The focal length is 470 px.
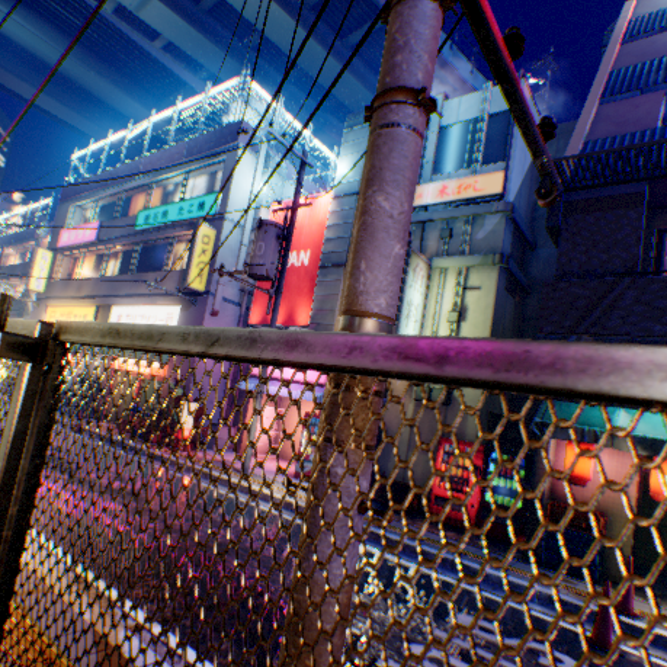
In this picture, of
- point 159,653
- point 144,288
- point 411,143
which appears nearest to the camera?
point 411,143

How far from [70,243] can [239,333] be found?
28.4m

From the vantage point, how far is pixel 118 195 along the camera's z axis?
23683 millimetres

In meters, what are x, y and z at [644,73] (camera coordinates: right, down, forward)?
(7.31, -6.17, 12.21)

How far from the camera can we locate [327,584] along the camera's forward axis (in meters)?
0.76

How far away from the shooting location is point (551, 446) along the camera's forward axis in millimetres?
10093

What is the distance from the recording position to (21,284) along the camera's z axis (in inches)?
1492

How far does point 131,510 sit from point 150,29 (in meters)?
33.4

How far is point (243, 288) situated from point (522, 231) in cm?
981

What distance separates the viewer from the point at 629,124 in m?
10.8

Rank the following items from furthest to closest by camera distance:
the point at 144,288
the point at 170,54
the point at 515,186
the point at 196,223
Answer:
the point at 170,54 → the point at 144,288 → the point at 196,223 → the point at 515,186

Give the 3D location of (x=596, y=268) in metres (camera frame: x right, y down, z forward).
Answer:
(4.79, -1.19, 9.23)

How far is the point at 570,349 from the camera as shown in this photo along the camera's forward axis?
0.63 m

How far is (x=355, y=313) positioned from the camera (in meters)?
1.61

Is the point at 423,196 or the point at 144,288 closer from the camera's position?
the point at 423,196

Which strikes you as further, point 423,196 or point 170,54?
point 170,54

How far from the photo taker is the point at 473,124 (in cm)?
1477

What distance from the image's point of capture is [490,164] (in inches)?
553

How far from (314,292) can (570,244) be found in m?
8.52

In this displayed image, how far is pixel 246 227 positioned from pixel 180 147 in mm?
5816

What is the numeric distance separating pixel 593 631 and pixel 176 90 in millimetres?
43120

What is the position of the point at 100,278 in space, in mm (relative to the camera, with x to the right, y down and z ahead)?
(-11649, -2743, 22169)

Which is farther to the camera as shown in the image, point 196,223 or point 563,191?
point 196,223
